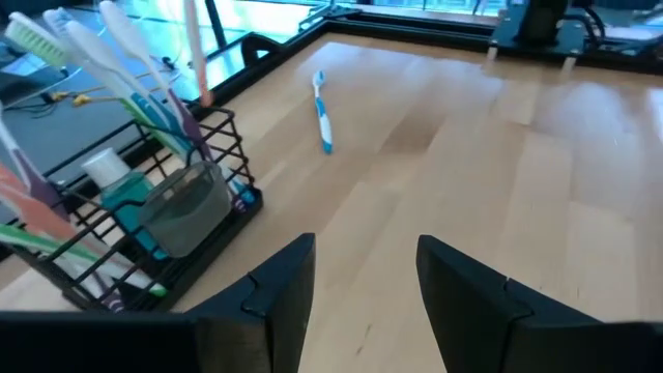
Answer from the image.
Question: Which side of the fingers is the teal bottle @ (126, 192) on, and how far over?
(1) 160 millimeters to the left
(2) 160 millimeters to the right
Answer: 1

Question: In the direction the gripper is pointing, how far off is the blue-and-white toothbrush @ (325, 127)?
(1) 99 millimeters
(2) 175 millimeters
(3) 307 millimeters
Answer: 3

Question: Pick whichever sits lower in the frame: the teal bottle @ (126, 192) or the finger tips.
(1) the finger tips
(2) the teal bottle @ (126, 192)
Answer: 1

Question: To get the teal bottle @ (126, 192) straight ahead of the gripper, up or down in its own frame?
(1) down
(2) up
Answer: 1

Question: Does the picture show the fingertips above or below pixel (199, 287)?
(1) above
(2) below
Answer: 1

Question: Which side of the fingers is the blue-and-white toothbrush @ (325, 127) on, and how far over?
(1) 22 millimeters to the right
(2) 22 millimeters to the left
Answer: 2

